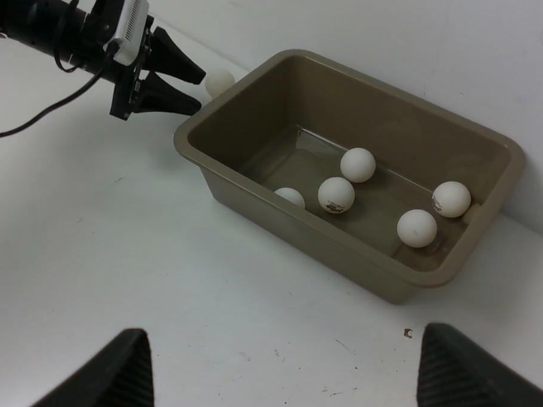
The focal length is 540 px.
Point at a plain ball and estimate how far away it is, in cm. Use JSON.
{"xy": [336, 189], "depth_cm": 58.6}
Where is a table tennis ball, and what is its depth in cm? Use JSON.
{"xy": [416, 225], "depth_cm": 55.2}
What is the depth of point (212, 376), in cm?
48.4
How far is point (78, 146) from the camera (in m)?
0.688
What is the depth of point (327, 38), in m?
0.656
